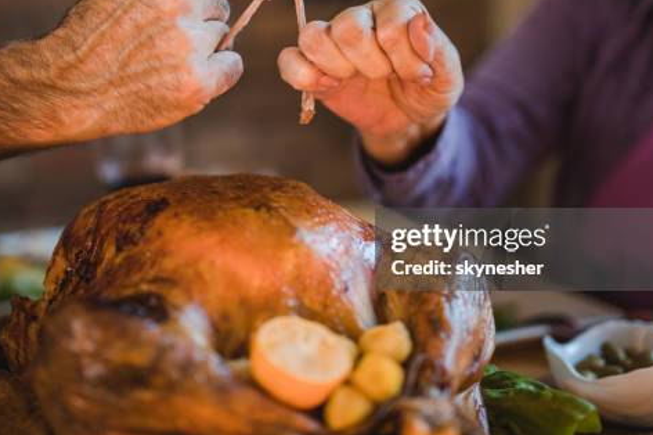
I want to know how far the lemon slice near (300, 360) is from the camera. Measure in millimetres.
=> 765 mm.
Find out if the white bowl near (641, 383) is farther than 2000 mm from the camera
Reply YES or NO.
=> NO.
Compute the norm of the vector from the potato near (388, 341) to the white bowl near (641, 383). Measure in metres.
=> 0.252 m.
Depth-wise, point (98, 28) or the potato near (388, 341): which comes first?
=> The potato near (388, 341).
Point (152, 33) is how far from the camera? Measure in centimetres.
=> 91.5 cm.
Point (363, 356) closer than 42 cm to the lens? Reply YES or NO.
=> NO.
